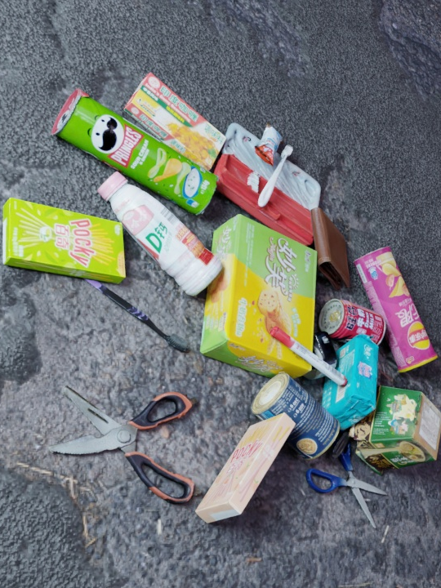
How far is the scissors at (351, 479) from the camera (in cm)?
114.3
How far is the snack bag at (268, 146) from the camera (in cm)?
123.4
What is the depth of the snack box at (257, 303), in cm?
111.2
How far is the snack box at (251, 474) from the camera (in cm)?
99.0
